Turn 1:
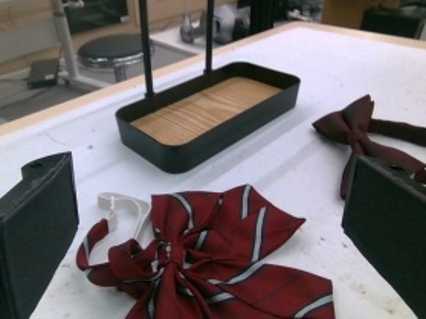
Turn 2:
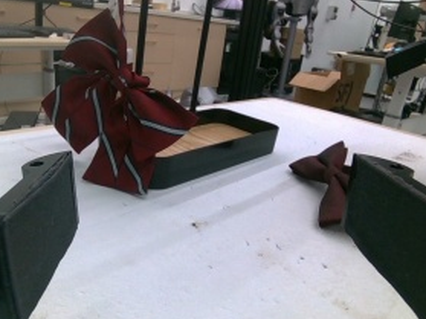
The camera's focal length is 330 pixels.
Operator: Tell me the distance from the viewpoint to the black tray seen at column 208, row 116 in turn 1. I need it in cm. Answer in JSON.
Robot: {"estimate_cm": 35.7}
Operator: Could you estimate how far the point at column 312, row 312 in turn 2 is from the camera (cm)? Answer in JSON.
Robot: {"estimate_cm": 18.2}
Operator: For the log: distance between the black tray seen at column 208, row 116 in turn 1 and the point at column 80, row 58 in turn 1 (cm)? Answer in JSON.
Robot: {"estimate_cm": 112.1}
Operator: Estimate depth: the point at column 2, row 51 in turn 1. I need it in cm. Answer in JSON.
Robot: {"estimate_cm": 160.3}
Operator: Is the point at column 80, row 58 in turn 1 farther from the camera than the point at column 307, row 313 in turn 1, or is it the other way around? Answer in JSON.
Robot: {"estimate": "point at column 80, row 58 in turn 1"}
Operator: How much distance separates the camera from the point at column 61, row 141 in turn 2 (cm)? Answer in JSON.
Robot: {"estimate_cm": 35.0}
